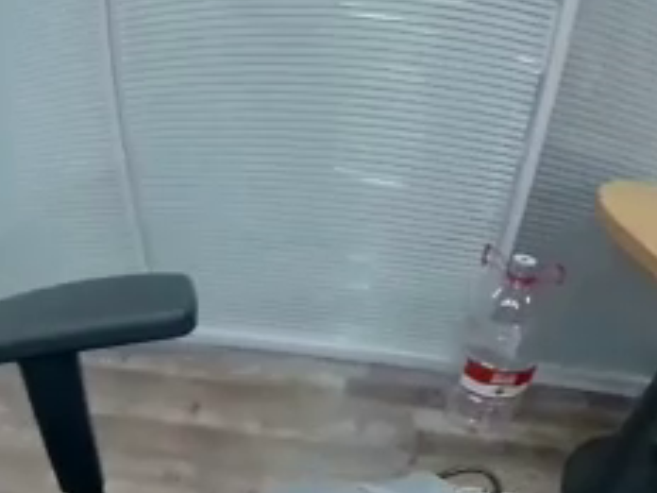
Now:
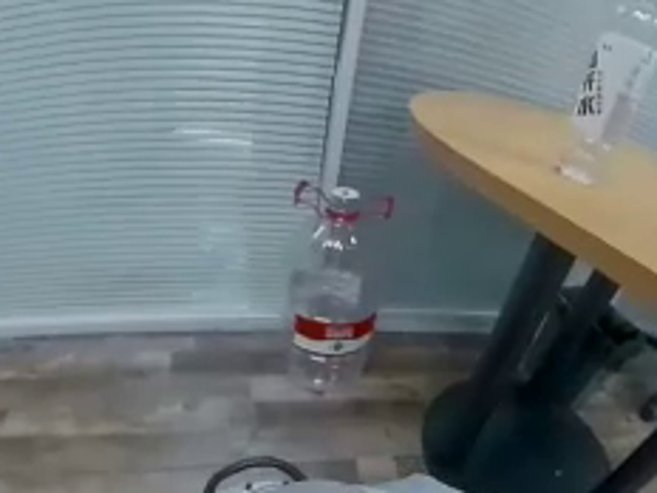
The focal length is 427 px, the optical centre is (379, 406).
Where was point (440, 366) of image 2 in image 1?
[581, 421]
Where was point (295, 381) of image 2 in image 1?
[452, 417]
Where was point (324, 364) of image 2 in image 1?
[480, 405]
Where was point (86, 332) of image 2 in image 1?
[270, 349]
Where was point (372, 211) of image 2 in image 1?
[546, 277]
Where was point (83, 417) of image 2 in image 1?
[266, 420]
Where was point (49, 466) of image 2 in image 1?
[234, 456]
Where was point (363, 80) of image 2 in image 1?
[544, 163]
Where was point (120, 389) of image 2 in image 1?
[299, 402]
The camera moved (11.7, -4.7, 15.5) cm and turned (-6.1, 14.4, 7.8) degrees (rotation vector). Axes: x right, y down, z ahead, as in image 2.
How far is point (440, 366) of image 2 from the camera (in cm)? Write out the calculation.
In image 1: (581, 421)
Lens distortion: too large to triangulate
Estimated depth ≈ 132.2 cm
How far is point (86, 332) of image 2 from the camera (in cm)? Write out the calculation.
In image 1: (270, 349)
Lens distortion: too large to triangulate
Estimated depth ≈ 111.2 cm
